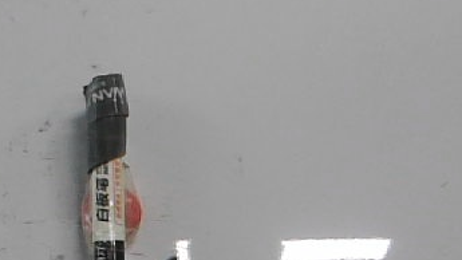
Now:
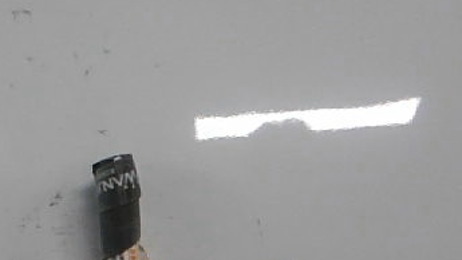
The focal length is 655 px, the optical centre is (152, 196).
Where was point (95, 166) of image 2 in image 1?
[86, 87]
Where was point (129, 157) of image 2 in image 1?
[119, 76]
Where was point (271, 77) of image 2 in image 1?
[255, 27]
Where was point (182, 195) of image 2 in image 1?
[168, 129]
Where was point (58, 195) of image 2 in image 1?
[47, 122]
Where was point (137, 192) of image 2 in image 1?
[125, 109]
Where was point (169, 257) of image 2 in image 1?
[151, 189]
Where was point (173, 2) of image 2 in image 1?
out of view
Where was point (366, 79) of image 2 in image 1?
[342, 35]
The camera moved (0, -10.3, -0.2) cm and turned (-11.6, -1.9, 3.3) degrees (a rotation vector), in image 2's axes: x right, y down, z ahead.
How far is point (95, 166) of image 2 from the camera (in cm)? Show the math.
Match in image 1: (86, 87)
Lens distortion: small
Without the rotation = (86, 87) rotated by (11.6, 1.9, -3.3) degrees = (94, -52)
Shift in y = -52 − 166 = -218 px
Pixels from centre = -52 − 196 = -248 px
Depth = (focal length × move down − pixels from centre × move ahead) / shift = (655 × (-10.3) − (-248) × (-0.2)) / (-218) = (-6746.5 − 49.6) / (-218) = -6796.1 / (-218) = 31.2 cm
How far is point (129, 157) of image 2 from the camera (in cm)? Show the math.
Match in image 1: (119, 76)
Lens distortion: small
Without the rotation = (119, 76) rotated by (11.6, 1.9, -3.3) degrees = (128, -66)
Shift in y = -66 − 157 = -223 px
Pixels from centre = -66 − 196 = -262 px
Depth = (focal length × move down − pixels from centre × move ahead) / shift = (655 × (-10.3) − (-262) × (-0.2)) / (-223) = (-6746.5 − 52.4) / (-223) = -6798.9 / (-223) = 30.5 cm
